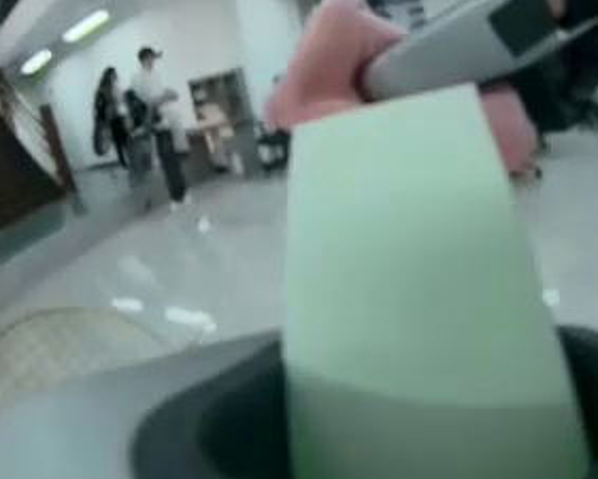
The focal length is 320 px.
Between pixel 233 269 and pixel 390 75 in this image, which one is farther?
pixel 233 269

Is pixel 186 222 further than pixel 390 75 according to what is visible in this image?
Yes

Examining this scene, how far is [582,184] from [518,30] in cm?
271.6

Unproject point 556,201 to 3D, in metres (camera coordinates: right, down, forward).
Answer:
(1.791, -0.209, 1.759)

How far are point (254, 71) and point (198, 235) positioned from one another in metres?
2.122

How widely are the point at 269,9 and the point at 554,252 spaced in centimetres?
436.4

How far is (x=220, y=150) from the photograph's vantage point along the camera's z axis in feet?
13.334

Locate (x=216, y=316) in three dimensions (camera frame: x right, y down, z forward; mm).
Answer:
(-479, 436, 1956)

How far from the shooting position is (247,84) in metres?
3.688

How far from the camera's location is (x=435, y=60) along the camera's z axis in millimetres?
93

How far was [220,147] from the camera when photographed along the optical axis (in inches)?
159.21

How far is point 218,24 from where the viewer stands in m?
3.497

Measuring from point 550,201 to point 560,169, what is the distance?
0.684m

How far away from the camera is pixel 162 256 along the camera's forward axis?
9.192 ft

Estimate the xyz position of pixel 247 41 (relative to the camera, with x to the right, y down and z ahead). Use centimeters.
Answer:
(-76.0, -230.6, 356.5)

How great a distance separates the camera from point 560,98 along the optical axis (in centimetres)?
10.9

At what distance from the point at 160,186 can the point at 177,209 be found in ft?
1.961

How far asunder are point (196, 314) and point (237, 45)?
3061 millimetres

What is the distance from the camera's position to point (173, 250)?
9.425 ft

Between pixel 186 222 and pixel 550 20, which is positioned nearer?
pixel 550 20

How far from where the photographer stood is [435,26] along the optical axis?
8.7 cm

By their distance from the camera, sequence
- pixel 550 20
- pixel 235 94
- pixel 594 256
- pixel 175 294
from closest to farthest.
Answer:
pixel 550 20 < pixel 594 256 < pixel 175 294 < pixel 235 94

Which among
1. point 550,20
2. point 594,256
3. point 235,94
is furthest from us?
point 235,94
